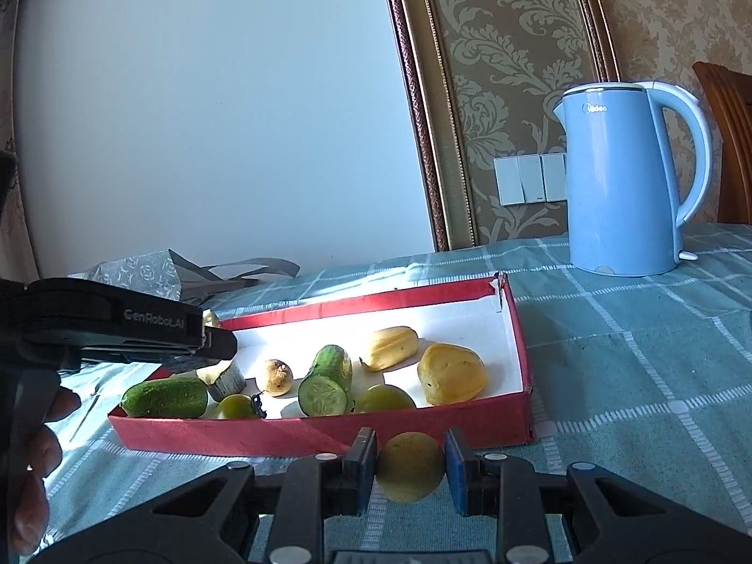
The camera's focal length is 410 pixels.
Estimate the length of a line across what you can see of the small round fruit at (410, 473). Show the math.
Physical size ≈ 2.3 cm
Edge pixels: (410, 431), (410, 503)
Size in the image = 503 - 431 = 72 px
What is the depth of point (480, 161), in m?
0.678
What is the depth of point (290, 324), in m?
0.407
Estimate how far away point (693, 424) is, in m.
0.189
